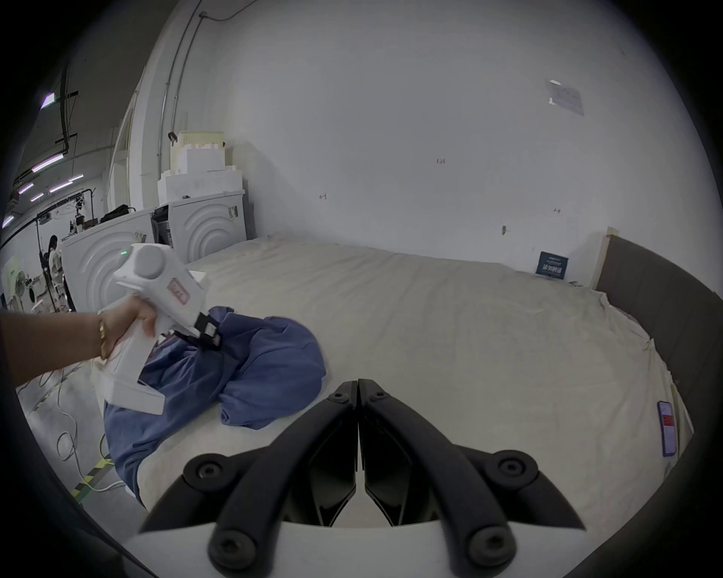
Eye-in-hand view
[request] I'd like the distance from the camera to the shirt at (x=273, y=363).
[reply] 12.3 inches from the camera.
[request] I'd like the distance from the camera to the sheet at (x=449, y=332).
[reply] 17.4 inches from the camera.
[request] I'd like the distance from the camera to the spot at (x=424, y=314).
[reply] 19.8 inches from the camera.
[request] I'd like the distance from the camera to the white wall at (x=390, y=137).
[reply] 34.8 inches from the camera.
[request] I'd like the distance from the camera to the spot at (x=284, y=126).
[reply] 41.4 inches from the camera.
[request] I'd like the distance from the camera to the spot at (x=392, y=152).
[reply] 36.0 inches from the camera.
